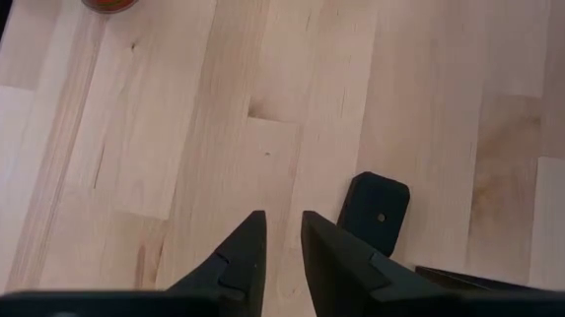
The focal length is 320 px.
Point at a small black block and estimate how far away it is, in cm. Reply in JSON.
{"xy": [378, 197], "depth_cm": 23.4}
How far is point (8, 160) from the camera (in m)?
0.270
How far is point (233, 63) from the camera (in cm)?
27.3
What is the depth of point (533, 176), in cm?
25.4
